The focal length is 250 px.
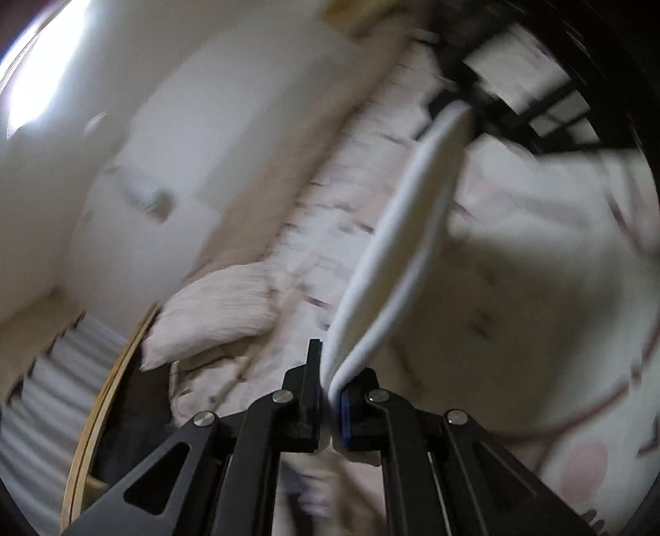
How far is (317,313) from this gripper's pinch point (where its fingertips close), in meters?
0.34

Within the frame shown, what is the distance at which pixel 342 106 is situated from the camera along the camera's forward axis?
92.3cm

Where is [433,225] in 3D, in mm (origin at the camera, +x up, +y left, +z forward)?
(21, -40, 87)

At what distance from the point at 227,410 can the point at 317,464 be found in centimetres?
42.3

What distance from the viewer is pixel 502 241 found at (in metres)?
0.22

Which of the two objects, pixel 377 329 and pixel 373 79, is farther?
pixel 373 79

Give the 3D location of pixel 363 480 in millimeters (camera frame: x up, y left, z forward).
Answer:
(-206, -38, 201)

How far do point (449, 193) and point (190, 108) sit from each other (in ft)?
4.60

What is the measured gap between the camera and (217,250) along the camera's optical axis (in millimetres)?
1004

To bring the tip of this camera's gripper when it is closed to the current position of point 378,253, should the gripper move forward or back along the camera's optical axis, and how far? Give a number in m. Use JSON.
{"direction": "back", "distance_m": 0.046}

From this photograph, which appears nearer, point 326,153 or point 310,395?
point 310,395

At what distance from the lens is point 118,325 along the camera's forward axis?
39.45 inches

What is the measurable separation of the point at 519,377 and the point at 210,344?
58.8 centimetres

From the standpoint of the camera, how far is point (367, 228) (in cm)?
47.9

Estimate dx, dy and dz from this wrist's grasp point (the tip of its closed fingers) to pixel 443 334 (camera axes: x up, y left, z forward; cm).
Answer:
(-2.0, -11.9, 10.7)

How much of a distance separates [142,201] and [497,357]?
127.4 centimetres

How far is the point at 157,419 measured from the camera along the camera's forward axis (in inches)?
19.80

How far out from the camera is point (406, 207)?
0.09 meters

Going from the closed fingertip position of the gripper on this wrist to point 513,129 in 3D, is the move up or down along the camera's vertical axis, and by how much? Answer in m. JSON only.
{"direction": "up", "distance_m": 0.116}

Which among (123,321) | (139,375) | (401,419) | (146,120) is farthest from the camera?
(123,321)

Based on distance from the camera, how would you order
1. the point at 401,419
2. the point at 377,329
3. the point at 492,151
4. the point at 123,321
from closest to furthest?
1. the point at 401,419
2. the point at 377,329
3. the point at 492,151
4. the point at 123,321

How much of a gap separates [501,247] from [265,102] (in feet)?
4.40

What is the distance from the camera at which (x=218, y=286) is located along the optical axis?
64.7 cm

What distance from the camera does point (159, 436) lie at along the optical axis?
459 mm

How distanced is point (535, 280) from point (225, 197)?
1239mm

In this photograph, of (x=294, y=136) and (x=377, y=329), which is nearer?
(x=377, y=329)

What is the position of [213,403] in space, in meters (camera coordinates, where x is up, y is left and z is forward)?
(-0.309, 0.290, 0.545)
